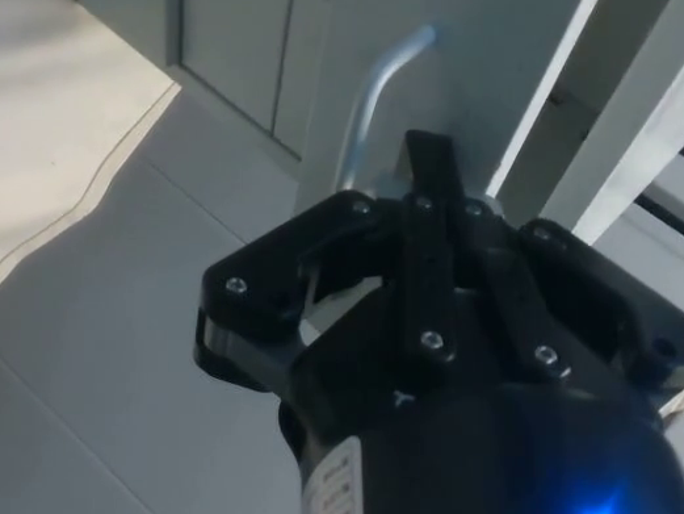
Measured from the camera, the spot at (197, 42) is 46 cm away.
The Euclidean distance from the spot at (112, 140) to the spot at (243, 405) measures 68 cm.
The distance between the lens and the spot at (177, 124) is 141 cm.
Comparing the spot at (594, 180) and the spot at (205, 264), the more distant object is the spot at (205, 264).
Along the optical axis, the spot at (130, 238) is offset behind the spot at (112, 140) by 71 cm.
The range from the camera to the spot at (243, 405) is 123 cm.
